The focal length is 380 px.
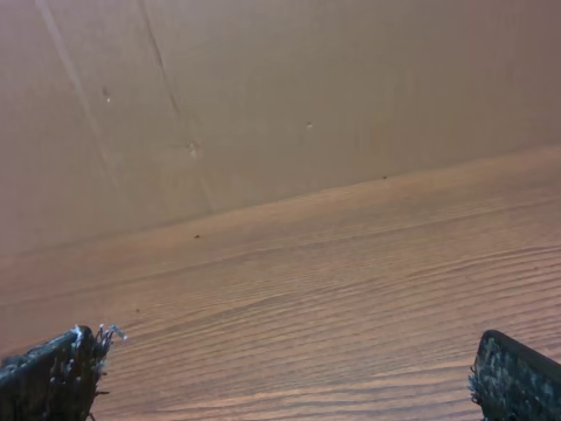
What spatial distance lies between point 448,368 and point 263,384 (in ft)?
0.48

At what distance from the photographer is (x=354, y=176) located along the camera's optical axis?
2.059 feet

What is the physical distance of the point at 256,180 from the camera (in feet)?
2.09

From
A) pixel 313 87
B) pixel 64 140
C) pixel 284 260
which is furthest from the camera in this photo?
pixel 64 140

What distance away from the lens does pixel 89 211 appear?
671mm

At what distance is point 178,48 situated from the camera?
556 millimetres

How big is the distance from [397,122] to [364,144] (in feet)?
0.20

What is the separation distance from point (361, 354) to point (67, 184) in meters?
0.57

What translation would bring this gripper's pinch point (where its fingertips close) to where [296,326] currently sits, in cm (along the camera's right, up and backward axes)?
(1.2, -7.8, -27.1)

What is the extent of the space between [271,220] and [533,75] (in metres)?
0.45

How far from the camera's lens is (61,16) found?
544 millimetres

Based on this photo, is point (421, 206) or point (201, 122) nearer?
point (421, 206)

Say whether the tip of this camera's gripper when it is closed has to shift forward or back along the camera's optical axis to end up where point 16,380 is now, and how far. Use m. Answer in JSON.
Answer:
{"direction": "back", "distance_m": 0.028}

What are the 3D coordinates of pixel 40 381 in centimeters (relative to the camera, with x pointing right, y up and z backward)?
(-4.4, -3.1, -7.1)

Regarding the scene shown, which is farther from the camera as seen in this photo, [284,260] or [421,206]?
[421,206]

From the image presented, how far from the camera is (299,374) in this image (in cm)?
31.4

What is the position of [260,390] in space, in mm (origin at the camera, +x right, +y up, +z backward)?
(-16, -147, -311)

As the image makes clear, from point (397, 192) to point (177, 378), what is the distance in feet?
1.29

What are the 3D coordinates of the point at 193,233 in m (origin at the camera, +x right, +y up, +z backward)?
(-0.139, -0.037, -0.613)

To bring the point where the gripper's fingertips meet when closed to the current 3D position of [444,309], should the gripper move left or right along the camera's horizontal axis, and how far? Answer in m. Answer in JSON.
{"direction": "right", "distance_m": 0.145}

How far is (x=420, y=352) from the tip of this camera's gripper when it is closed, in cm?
24.9

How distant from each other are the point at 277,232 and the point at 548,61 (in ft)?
1.56

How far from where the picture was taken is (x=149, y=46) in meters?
0.56

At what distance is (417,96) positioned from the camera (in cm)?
57.0

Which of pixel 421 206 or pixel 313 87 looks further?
pixel 313 87

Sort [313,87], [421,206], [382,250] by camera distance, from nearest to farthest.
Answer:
[382,250] → [421,206] → [313,87]

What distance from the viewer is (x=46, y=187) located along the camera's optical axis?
656mm
